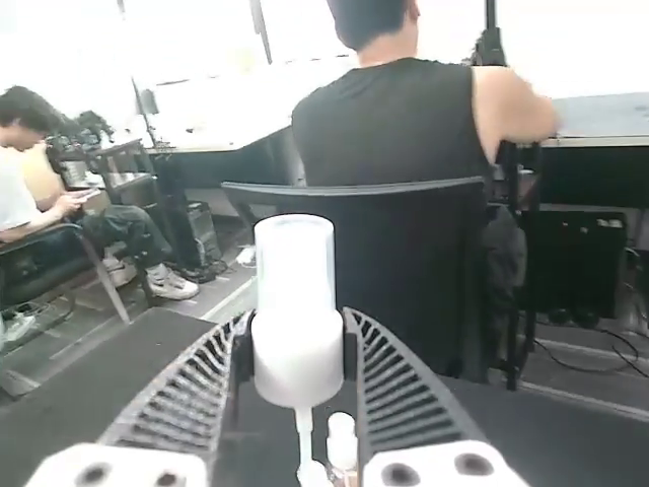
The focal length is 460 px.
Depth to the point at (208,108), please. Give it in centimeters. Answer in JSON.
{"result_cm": 282}
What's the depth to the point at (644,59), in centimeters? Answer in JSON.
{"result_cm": 175}
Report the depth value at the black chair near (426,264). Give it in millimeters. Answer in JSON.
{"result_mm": 717}
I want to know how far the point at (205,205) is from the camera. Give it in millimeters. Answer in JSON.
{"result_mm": 2408}
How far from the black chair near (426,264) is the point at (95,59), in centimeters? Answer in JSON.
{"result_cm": 274}
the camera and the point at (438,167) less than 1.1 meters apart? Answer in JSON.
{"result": true}
